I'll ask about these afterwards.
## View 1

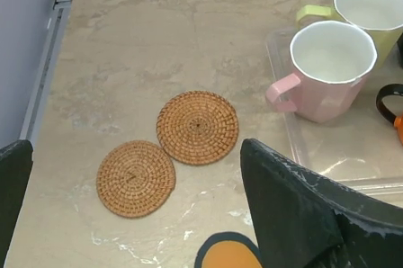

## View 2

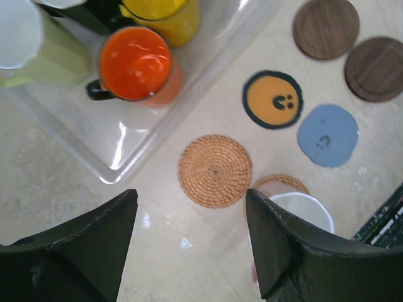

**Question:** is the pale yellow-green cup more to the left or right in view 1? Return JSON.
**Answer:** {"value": "right"}

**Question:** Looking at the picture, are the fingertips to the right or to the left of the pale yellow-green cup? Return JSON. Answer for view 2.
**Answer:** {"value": "right"}

